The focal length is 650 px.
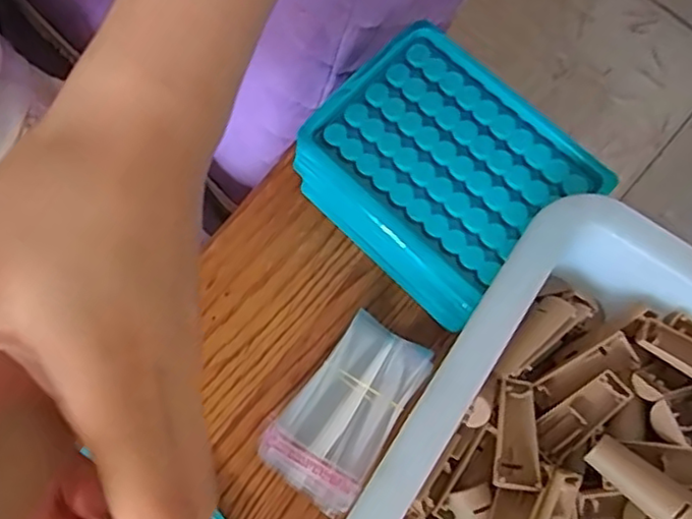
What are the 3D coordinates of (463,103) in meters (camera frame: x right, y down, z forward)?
(0.057, -0.080, 0.347)

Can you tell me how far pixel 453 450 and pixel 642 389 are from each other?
8.9cm

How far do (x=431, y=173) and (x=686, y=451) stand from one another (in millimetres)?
166

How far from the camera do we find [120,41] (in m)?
0.158

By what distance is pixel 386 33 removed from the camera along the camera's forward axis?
388 millimetres

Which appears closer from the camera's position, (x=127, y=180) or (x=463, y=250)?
(x=127, y=180)

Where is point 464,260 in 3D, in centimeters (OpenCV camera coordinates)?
(5.5, 0.0, 32.9)

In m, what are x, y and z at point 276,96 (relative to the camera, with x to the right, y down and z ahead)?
(-0.042, -0.095, 0.378)

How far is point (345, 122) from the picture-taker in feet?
1.116

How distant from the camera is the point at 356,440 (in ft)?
1.242

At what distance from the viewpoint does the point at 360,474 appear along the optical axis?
1.220 feet

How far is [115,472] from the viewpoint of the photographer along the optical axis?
0.478ft

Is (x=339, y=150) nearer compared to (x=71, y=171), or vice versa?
(x=71, y=171)

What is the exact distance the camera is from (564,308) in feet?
1.081

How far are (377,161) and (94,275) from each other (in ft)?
0.691

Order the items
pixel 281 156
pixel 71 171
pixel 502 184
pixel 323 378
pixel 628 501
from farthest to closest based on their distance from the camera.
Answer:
pixel 281 156, pixel 323 378, pixel 502 184, pixel 628 501, pixel 71 171

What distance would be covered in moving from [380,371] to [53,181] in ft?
0.882

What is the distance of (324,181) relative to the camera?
1.163 ft

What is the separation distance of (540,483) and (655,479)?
46mm

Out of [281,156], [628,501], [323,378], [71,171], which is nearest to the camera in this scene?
[71,171]

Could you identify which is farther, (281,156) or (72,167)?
(281,156)

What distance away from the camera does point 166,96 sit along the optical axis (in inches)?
6.29

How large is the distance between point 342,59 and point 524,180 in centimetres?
11.9
